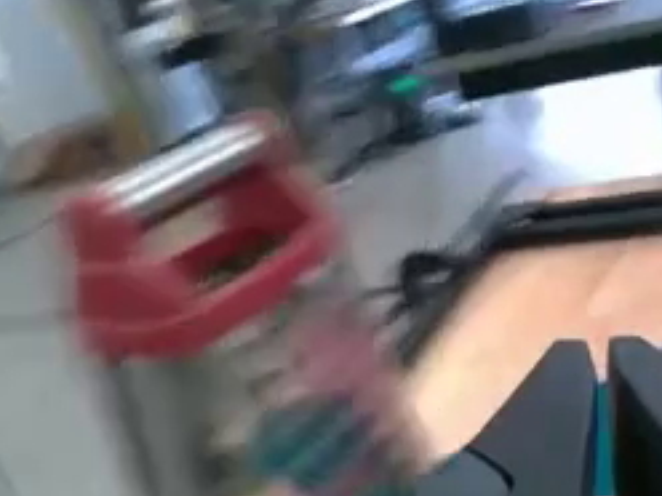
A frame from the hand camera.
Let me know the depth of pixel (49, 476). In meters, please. 2.70 m
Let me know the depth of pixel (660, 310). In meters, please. 0.64 m
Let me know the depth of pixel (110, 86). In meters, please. 5.38 m
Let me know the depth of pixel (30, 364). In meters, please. 3.63 m
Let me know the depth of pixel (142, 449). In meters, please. 0.41 m
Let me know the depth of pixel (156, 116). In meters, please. 5.43 m
